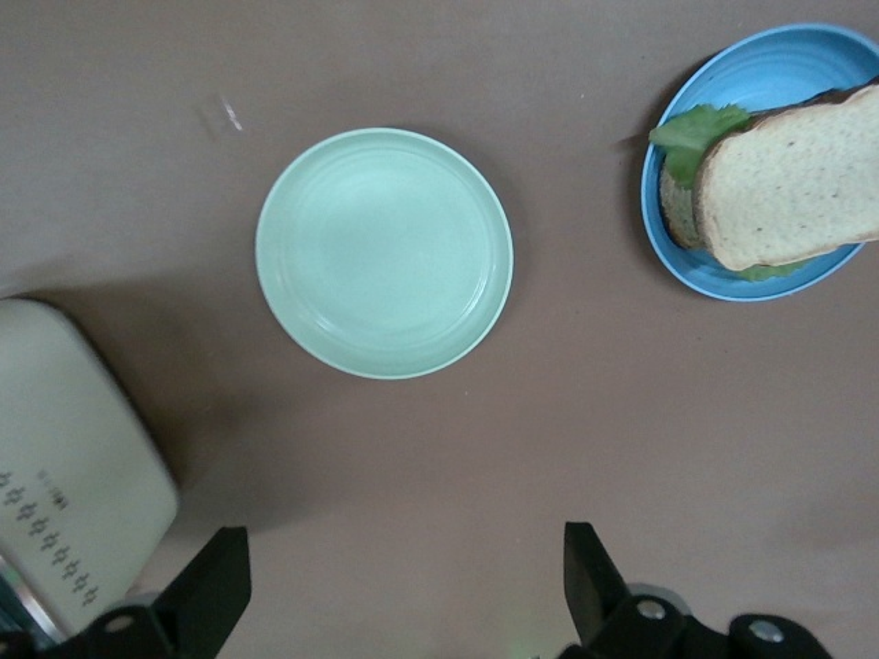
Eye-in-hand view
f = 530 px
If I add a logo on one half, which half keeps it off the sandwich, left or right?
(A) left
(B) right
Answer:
(A)
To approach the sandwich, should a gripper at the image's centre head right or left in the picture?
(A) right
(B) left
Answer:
(A)
